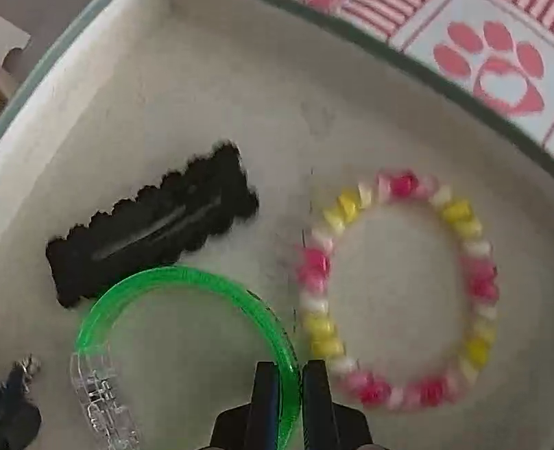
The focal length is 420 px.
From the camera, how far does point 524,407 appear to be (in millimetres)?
110

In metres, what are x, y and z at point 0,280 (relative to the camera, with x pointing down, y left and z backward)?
(0.020, 0.118, -0.152)

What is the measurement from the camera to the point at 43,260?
149mm

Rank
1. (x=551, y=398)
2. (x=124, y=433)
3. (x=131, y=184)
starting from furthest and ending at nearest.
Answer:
(x=131, y=184)
(x=124, y=433)
(x=551, y=398)

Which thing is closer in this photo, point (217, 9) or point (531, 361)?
point (531, 361)

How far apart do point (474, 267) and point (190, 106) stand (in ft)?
0.370

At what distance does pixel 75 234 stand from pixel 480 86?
16.0 cm

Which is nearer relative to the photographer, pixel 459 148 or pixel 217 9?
pixel 459 148

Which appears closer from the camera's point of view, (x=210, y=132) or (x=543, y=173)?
(x=543, y=173)

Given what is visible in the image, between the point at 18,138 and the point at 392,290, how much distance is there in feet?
0.484

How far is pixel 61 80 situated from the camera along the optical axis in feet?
0.468

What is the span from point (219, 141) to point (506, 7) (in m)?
0.135

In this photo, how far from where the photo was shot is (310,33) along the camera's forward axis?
0.125 m

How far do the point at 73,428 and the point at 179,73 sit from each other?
0.142 m

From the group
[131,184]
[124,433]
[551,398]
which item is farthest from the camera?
[131,184]

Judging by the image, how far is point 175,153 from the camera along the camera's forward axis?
14.7 centimetres

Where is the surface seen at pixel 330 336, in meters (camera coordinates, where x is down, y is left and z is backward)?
(0.034, -0.016, -0.124)

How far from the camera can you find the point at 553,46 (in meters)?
0.139

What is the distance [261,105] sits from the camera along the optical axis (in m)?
0.145

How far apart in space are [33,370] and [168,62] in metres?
0.132

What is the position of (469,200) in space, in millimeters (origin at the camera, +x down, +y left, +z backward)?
(-9, -61, -126)

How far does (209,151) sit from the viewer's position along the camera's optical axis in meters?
0.144

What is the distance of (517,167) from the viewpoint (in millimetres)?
109
